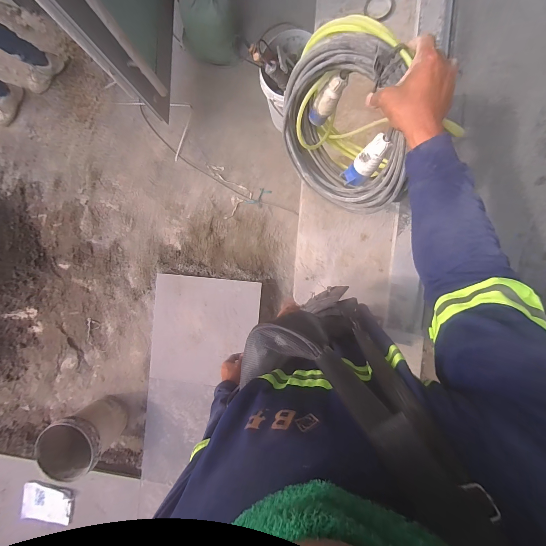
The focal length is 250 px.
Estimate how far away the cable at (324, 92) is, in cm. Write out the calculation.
Edges: (354, 13), (343, 208)
True span ≈ 43.2 cm
Span in the image = √((354 − 343)² + (208 − 13)²) = 195 px
Distance = focal length × true span / span in the image = 250 × 43.2 / 195 = 55.4 cm
